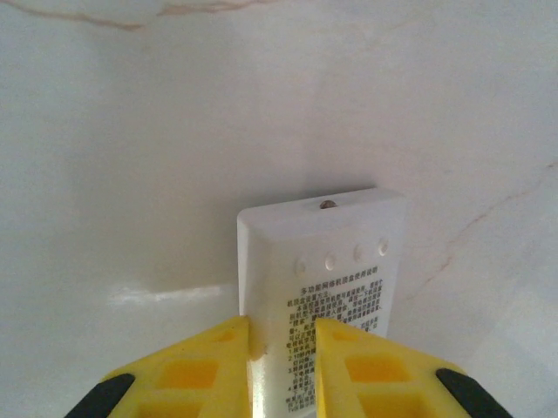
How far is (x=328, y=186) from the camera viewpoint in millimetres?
102

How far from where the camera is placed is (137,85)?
0.253ft

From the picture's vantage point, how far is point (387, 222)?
0.321 feet

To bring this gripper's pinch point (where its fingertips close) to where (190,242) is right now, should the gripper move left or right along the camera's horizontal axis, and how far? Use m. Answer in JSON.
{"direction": "left", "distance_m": 0.026}

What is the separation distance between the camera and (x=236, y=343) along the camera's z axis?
0.250 ft

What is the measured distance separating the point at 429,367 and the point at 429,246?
0.218ft

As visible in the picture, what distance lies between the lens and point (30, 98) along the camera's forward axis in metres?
0.072

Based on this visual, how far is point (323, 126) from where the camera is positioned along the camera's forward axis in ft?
0.308

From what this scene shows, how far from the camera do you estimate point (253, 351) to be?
0.291ft

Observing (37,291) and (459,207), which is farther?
(459,207)

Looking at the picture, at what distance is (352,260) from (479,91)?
0.216 ft

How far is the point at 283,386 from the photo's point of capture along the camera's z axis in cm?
9.4

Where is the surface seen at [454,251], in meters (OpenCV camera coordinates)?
(0.066, 0.016, 0.128)

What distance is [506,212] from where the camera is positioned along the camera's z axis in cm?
12.8

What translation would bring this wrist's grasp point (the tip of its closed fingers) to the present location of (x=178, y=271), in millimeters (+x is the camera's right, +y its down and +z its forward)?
(-31, -17, 5)

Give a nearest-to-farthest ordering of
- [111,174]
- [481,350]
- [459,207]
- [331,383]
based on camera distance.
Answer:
1. [331,383]
2. [111,174]
3. [459,207]
4. [481,350]

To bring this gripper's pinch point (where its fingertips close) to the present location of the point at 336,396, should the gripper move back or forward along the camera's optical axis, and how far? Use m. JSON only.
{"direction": "back", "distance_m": 0.037}

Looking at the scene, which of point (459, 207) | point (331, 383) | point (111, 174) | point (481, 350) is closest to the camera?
point (331, 383)

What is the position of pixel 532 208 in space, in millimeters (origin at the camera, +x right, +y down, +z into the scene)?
(98, 0, 132)

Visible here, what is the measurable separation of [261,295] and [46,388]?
0.074 m

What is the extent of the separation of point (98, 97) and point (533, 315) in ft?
0.647

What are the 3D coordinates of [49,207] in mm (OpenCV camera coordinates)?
(-56, 0, 82)

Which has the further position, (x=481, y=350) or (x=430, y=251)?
(x=481, y=350)

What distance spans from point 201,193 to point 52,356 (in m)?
0.065

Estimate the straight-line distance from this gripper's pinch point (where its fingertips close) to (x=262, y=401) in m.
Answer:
0.019

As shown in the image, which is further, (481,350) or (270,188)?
(481,350)

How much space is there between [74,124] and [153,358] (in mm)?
54
